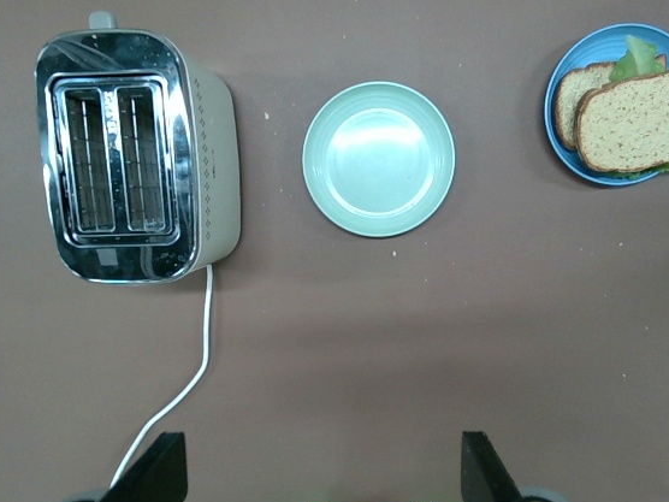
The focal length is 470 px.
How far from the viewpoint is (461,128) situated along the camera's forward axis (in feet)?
2.037

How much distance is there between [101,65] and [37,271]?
37.3 cm

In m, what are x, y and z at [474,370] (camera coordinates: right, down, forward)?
(0.204, 0.173, 0.663)

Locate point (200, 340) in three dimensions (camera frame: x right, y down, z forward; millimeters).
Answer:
(-195, 130, 685)

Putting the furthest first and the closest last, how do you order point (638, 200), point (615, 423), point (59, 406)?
point (59, 406) > point (615, 423) > point (638, 200)

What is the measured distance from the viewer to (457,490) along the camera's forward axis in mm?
689

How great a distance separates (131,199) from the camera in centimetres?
48.5

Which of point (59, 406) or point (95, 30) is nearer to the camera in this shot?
point (95, 30)

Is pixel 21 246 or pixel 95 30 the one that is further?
pixel 21 246

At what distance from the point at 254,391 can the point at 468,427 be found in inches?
12.70

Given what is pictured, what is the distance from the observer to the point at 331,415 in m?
0.687

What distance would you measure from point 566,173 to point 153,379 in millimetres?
660

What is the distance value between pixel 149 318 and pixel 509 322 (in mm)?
519

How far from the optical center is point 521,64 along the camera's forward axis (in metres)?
0.606

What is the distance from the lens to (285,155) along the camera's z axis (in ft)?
2.105

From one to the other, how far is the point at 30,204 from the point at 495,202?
65.1cm

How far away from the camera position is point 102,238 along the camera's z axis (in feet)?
1.573

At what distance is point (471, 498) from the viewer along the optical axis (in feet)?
0.438

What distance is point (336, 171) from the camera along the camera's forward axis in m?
0.632

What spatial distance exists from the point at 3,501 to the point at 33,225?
446 millimetres

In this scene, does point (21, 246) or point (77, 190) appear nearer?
point (77, 190)

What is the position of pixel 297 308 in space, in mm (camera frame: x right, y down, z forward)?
(-52, 83, 668)

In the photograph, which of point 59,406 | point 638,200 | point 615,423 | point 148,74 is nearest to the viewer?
point 148,74
